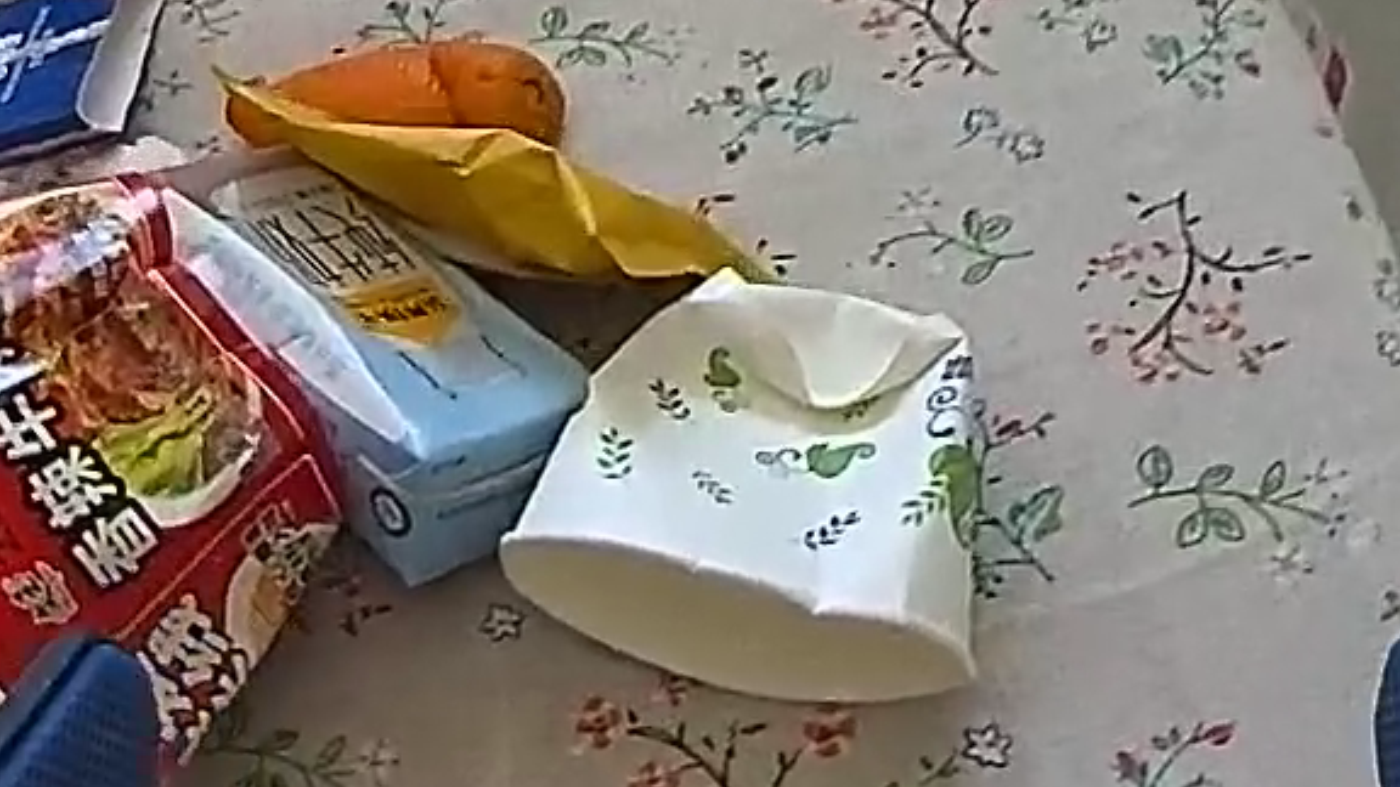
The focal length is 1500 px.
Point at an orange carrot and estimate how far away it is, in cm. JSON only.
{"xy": [424, 83], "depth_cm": 38.5}
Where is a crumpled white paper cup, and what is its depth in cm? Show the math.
Location: (776, 504)
Endpoints: (558, 443), (971, 533)
Span in the image = √((971 - 558)² + (533 - 443)²) = 423 px
Physical span ≈ 7.9 cm
Depth = focal length · physical span / span in the image = 1500 · 7.9 / 423 = 28.0 cm
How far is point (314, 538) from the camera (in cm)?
28.2
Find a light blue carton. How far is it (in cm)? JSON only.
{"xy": [424, 406], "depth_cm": 28.3}
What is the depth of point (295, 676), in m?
0.298
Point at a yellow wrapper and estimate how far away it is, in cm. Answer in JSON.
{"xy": [509, 176], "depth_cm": 30.5}
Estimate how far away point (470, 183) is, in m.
0.309
